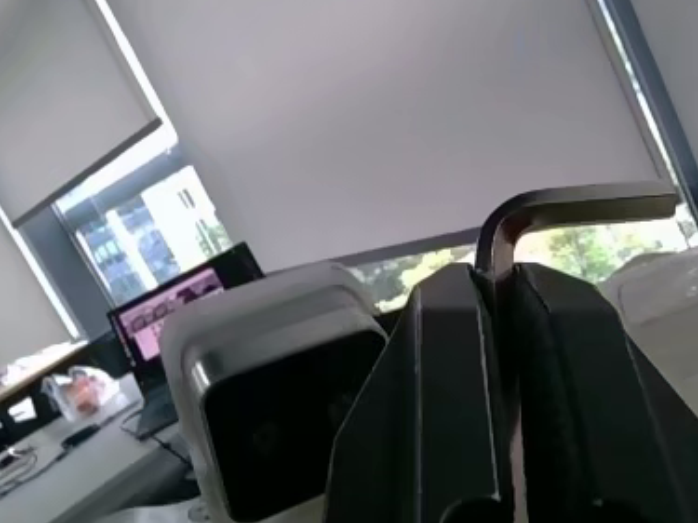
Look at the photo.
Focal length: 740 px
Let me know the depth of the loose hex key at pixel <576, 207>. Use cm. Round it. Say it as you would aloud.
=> ten centimetres
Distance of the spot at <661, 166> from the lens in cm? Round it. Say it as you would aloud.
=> ninety-five centimetres
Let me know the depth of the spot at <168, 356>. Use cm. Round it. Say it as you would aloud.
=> sixteen centimetres
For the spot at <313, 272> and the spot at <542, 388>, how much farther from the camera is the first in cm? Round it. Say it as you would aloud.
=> ten centimetres
